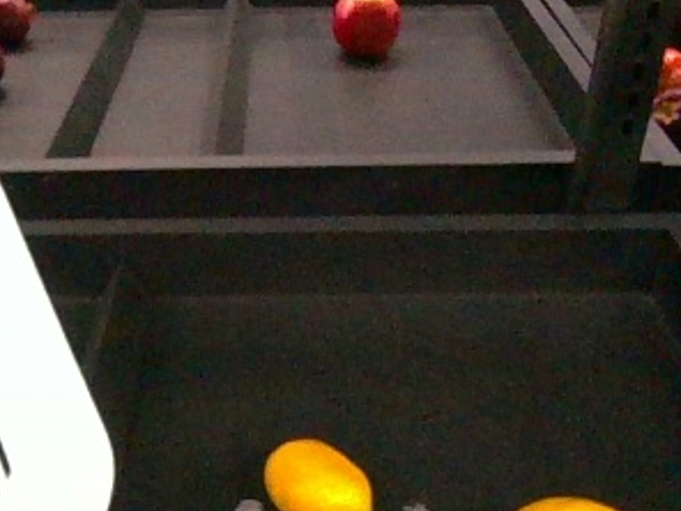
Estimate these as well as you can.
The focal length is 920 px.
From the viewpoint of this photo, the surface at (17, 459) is 8.4 in away.
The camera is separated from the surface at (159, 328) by 31.4 in.
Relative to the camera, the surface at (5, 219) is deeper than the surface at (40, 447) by 2.1 in.
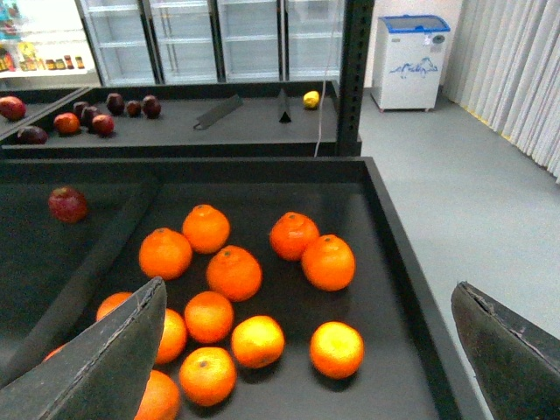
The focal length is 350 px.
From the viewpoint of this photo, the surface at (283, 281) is 26.0 in away.
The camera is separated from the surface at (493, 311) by 3.3 in.
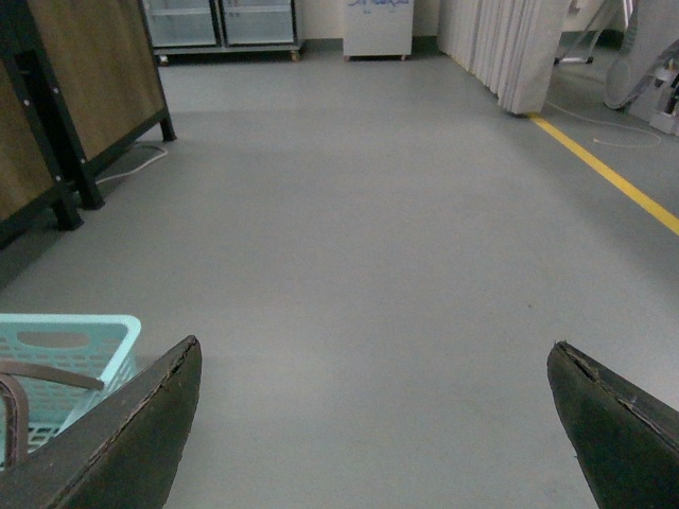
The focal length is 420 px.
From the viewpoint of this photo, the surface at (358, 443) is 26.2 in away.
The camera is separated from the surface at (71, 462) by 2.4 in.
